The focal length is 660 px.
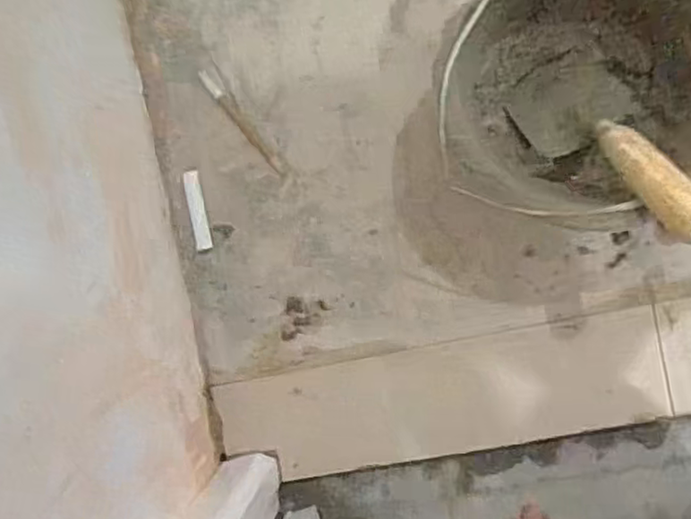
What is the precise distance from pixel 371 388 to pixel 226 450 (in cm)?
18.3

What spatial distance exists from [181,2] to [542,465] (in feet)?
2.160

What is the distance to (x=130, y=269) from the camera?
0.605m

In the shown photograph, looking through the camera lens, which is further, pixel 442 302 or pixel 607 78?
pixel 442 302

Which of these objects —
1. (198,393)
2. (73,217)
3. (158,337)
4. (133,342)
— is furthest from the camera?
(198,393)

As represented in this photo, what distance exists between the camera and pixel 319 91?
0.723 metres

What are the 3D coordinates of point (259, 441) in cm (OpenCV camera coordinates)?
(-9.9, 20.9, 75.7)

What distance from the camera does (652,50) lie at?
0.559 m

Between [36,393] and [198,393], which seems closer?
[36,393]

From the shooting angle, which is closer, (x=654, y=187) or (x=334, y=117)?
(x=654, y=187)

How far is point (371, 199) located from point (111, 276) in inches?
11.52

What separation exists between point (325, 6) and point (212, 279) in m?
0.325

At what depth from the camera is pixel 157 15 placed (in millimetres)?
733

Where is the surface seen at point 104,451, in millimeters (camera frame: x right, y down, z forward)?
(-180, 143, 490)

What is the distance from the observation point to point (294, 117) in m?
0.724

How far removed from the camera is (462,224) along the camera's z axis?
0.710m

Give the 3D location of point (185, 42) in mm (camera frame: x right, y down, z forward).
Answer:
(-177, -241, 730)

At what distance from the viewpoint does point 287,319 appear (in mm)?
735

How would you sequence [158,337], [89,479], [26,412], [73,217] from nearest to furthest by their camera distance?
[26,412] → [89,479] → [73,217] → [158,337]

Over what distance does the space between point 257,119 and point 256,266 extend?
0.162 m

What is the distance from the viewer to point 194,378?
0.722 m

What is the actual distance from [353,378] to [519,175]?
0.284 metres

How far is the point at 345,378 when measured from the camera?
73.7 cm
